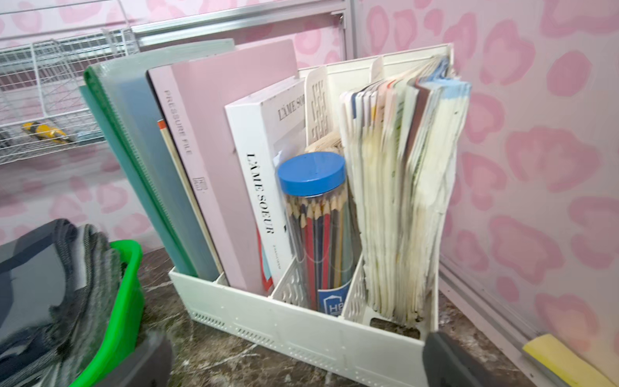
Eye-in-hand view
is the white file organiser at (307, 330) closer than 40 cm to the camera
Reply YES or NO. YES
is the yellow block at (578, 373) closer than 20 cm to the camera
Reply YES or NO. NO
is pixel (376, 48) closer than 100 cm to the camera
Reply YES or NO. YES
